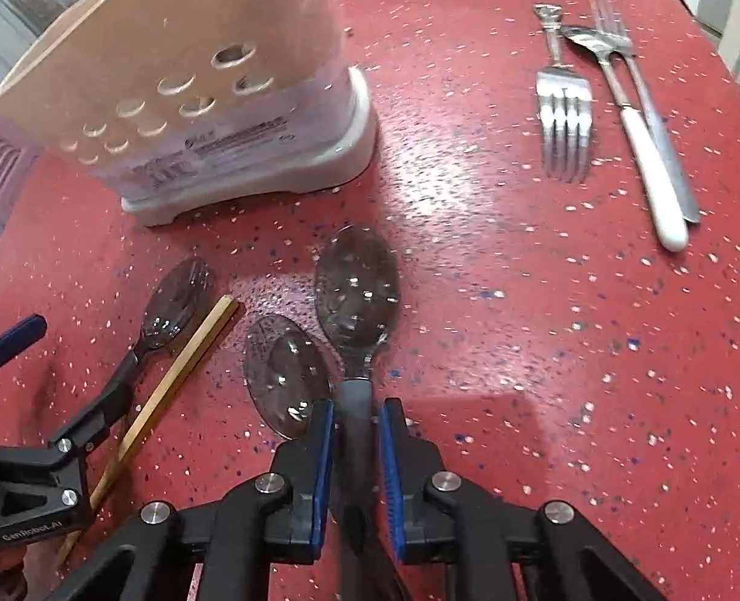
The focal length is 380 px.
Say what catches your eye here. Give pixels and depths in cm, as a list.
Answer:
- forks [564,121]: 14.2 cm
- smoky translucent spoon [357,291]: 13.6 cm
- red speckled table [576,359]: 12.2 cm

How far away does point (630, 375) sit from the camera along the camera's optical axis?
11.4 centimetres

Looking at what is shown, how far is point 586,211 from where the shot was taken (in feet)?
0.456

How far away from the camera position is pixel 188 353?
0.153 meters

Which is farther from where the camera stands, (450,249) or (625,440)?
(450,249)

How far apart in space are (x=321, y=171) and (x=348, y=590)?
0.169 metres

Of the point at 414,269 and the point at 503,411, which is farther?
the point at 414,269

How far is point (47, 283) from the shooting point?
22.0 centimetres

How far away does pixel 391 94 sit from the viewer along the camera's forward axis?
0.613ft

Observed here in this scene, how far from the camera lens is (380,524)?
11.6 centimetres

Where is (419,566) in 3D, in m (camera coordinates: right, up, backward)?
(0.019, -0.095, -0.109)

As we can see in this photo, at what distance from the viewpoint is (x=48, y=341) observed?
7.77 inches

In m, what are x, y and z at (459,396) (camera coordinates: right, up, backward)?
(0.032, -0.034, -0.128)

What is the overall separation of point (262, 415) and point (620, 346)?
140mm

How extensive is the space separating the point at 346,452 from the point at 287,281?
0.259 feet

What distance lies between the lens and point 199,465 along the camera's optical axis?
141mm

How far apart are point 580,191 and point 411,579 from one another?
0.172 meters

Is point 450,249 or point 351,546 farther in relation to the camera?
point 450,249
